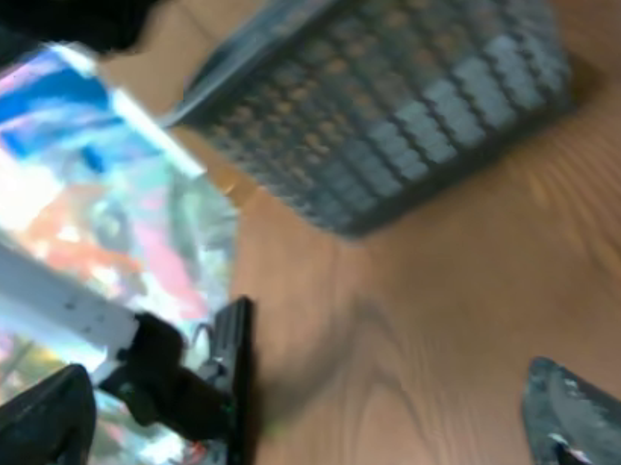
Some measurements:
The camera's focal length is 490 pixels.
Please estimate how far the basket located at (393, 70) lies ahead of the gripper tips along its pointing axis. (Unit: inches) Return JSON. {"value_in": 17.1}
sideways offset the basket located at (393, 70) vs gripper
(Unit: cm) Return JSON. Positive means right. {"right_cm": 8.9}
